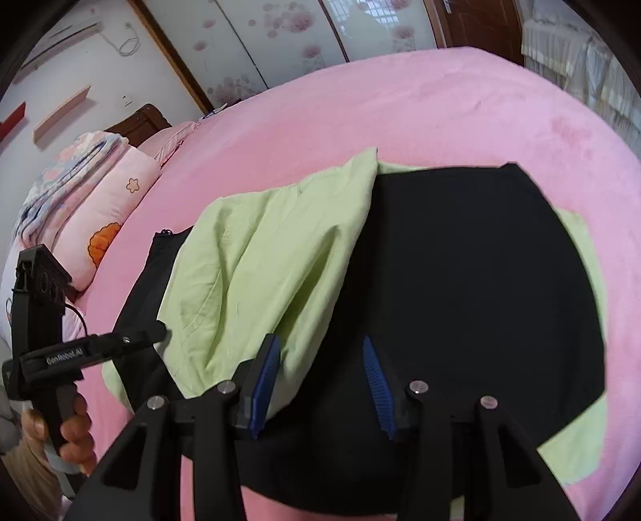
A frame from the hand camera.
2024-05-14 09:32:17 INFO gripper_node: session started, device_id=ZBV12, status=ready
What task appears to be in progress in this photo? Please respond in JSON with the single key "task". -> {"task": "handling or folding cloth items on a bed with hand-held grippers"}
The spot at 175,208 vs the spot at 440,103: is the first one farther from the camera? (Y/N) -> Y
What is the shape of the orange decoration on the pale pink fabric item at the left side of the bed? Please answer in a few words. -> Rounded, with a scalloped edge
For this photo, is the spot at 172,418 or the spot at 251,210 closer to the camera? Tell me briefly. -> Going with the spot at 172,418.
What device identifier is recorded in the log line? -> The device identifier recorded in the log line is ZBV12.
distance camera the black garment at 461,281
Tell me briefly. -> Estimated at 147 millimeters.
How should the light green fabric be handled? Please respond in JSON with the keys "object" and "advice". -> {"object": "light green fabric", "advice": "Grip it gently by an edge, lift it slowly, and smooth out the wrinkles before folding it."}
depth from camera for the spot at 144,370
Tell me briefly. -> Estimated at 212 millimeters.
